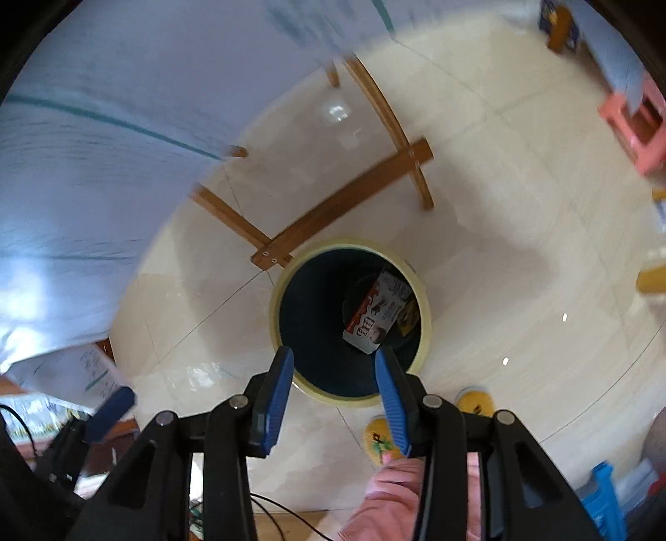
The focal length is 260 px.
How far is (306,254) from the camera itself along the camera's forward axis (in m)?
0.36

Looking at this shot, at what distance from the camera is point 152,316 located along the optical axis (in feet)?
3.10

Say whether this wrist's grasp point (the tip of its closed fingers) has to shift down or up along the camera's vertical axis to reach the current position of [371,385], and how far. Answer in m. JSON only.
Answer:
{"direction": "down", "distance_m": 0.126}

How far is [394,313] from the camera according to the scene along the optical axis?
20.70 inches

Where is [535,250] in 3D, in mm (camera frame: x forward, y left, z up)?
(422, -438, 77)

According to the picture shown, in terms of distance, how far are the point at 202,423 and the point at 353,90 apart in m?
0.84

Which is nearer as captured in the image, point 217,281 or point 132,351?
point 217,281

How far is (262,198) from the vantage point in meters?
0.71

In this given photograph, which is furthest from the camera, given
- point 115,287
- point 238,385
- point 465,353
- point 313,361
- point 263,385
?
point 238,385

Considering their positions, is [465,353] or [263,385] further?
[465,353]

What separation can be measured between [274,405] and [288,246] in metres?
0.44

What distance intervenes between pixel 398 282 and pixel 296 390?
1.297ft

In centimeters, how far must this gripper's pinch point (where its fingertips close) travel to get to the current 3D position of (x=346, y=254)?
28.0

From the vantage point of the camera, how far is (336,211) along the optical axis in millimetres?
449

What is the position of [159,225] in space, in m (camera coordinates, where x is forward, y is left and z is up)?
(0.114, 0.097, 0.033)

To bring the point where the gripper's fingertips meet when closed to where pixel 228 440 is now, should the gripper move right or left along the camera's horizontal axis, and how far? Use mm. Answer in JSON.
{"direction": "left", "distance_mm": 31}

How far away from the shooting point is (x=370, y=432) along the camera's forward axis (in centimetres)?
53.3

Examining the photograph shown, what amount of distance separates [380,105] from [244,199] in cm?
54.9

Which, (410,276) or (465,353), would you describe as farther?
(465,353)

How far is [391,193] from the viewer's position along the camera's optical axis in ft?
1.81

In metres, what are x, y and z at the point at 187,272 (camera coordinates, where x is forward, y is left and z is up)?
(0.835, 0.548, 0.051)

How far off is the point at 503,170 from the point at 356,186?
36.7 cm

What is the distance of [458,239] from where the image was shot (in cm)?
49.3

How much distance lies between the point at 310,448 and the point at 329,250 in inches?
23.26

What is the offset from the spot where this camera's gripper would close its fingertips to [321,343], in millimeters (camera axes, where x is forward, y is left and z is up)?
(355, 25, -74)

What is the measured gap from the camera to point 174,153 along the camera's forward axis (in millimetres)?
79

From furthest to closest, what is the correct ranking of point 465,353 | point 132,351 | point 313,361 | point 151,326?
point 132,351, point 151,326, point 465,353, point 313,361
